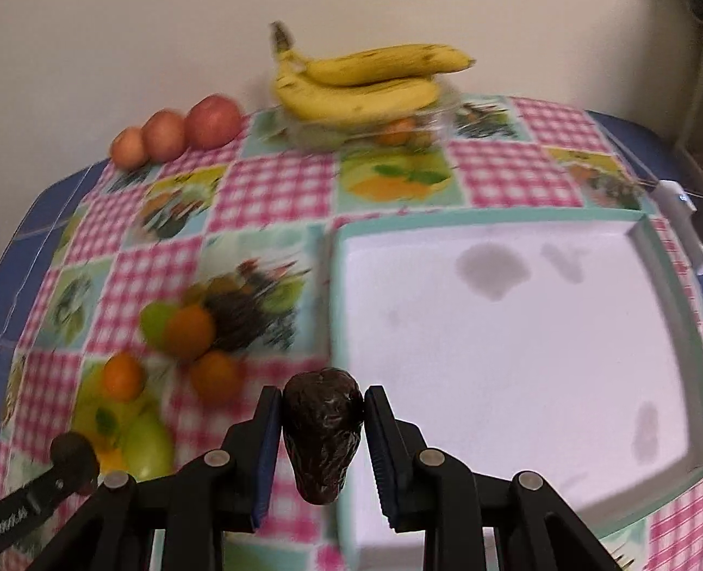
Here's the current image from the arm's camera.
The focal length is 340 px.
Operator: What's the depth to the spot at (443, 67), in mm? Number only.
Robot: 291
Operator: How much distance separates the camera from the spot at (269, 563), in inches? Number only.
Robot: 5.9
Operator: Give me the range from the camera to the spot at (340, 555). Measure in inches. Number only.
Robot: 6.0
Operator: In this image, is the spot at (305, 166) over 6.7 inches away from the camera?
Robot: yes
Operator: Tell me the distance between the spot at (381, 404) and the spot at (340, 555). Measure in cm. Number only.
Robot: 13.7
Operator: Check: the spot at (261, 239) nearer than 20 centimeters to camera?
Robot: no
